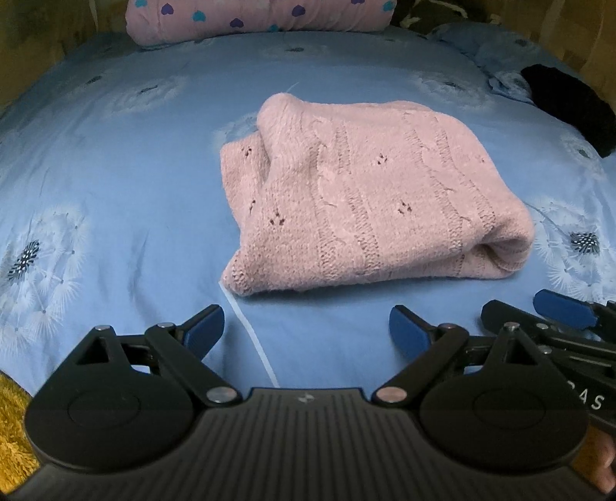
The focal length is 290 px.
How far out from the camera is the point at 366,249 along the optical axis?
0.155 metres

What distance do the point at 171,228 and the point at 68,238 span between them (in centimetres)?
12.4

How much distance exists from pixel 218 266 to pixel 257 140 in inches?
3.96

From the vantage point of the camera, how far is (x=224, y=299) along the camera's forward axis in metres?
0.181

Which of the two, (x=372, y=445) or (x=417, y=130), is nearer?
(x=372, y=445)

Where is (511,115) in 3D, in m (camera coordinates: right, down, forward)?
(0.380, -0.237, 0.403)

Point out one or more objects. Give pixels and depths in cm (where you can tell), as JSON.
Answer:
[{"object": "blue bed sheet", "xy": [135, 185], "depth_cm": 26.2}, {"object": "thin white thread", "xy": [254, 339]}, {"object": "folded pink knit sweater", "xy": [366, 200], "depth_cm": 16.9}, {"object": "black garment", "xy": [570, 108]}]

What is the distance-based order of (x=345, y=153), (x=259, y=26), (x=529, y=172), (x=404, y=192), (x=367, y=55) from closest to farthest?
1. (x=404, y=192)
2. (x=345, y=153)
3. (x=529, y=172)
4. (x=367, y=55)
5. (x=259, y=26)

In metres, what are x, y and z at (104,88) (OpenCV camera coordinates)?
(-0.497, -0.375, 0.497)

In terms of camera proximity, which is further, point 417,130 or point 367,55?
point 367,55

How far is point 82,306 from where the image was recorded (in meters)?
0.167

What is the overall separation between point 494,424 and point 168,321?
0.181 m

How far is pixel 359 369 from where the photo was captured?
0.152m

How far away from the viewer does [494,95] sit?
46.0 cm

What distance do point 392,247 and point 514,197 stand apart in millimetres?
104

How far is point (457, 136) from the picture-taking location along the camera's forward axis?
19.9cm

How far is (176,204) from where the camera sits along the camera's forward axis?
240 mm

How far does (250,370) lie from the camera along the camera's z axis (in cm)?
15.2
